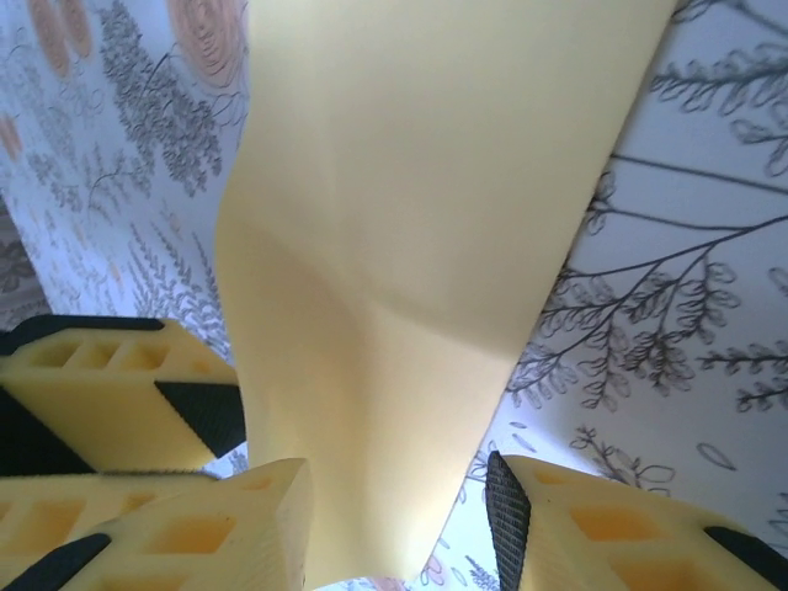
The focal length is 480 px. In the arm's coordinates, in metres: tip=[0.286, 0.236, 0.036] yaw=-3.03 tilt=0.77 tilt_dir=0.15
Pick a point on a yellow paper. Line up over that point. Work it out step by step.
Yellow paper: pixel (427, 140)
Spot straight below the gripper: (482, 411)
Offset right in the image ≈ -0.017 m
Offset up in the image ≈ 0.058 m
Image right, in the arm's axes = (cos(yaw), sin(yaw)) = (cos(-3.03), sin(-3.03)) = (-0.994, -0.111)
Image up, in the arm's axes = (-sin(yaw), cos(yaw)) = (0.111, -0.994)
Move = offset right · image right + offset up · image up = -0.017 · (-0.994, -0.111) + 0.058 · (0.111, -0.994) = (0.023, -0.056) m
New position = tip + move = (0.286, 0.236) + (0.023, -0.056) = (0.309, 0.180) m
Length of the move = √(0.023² + (-0.056)²) = 0.061 m
Already lined up (within 0.02 m)? 0.061 ≥ 0.02, so no
